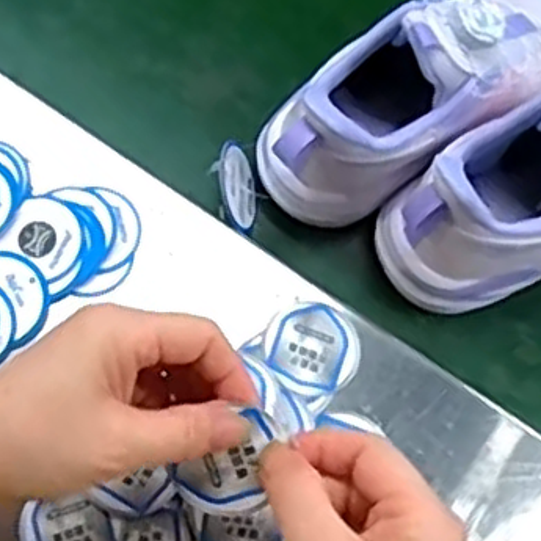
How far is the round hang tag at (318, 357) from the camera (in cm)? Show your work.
Endpoints: (312, 301), (312, 401)
Real size ≈ 5.1 cm
Apparent size = 401 - 301 = 100 px
Focal length ≈ 940 px
Depth = focal length * real size / apparent size = 940 * 5.1 / 100 = 47.9 cm
